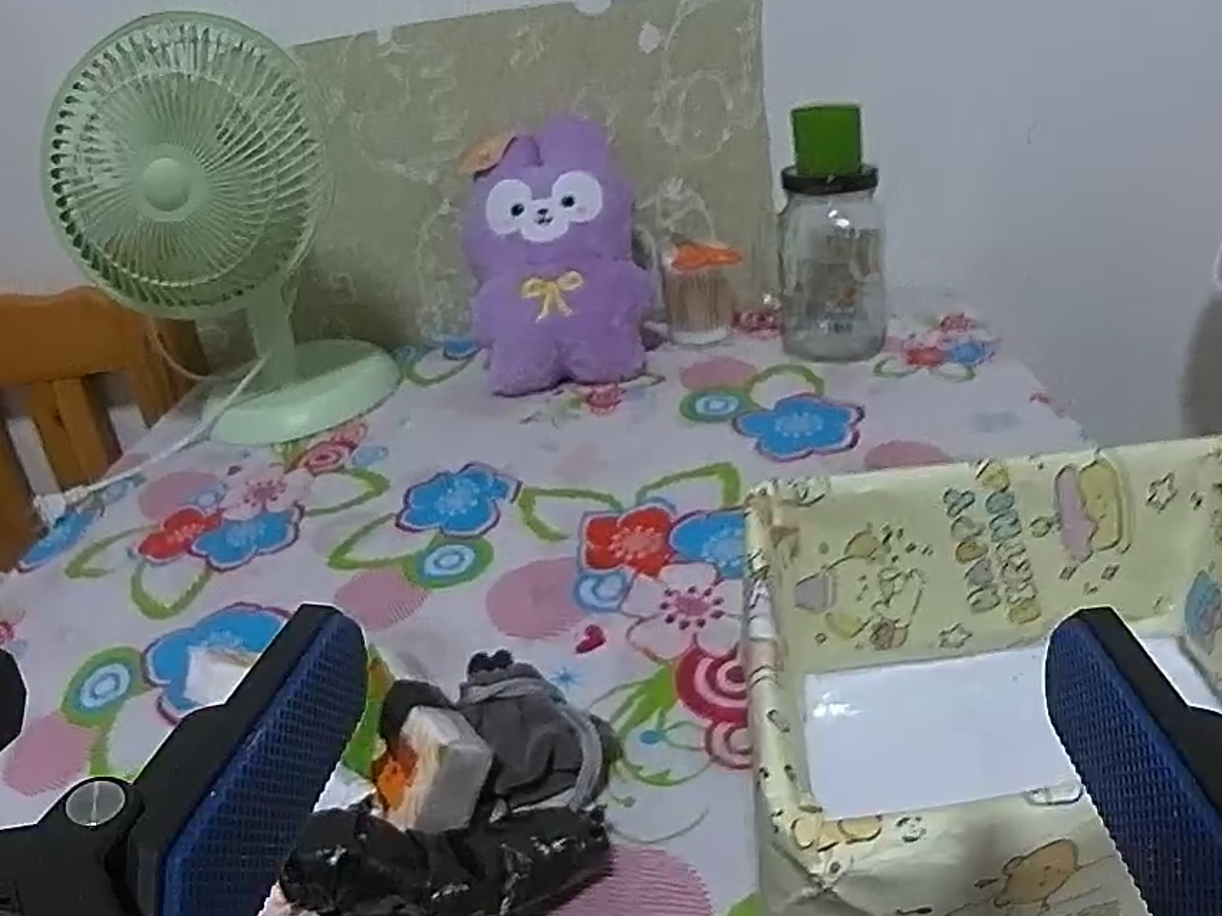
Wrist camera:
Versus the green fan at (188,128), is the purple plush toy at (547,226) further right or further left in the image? right
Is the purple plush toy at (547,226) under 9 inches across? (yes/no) yes
